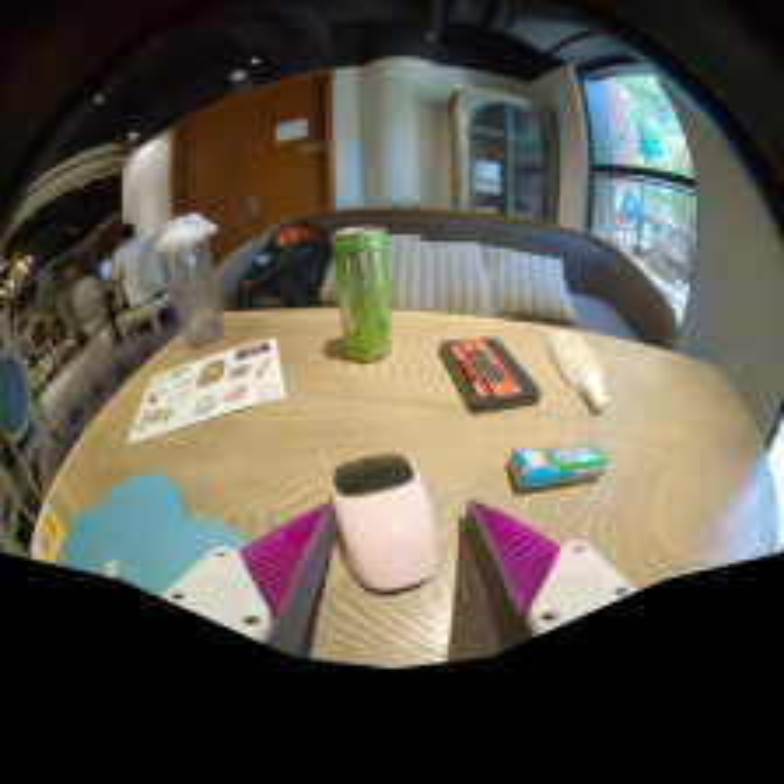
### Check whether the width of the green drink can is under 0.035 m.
No.

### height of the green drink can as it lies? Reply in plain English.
As it sits, the green drink can is 0.15 m tall.

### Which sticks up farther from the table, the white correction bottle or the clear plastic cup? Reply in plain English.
Of the white correction bottle and the clear plastic cup, the clear plastic cup is taller.

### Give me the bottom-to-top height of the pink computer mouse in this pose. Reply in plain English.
As it sits, the pink computer mouse is 0.04 m tall.

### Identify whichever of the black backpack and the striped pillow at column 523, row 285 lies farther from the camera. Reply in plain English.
Between the black backpack and the striped pillow at column 523, row 285, the greater distance from the camera belongs to the black backpack.

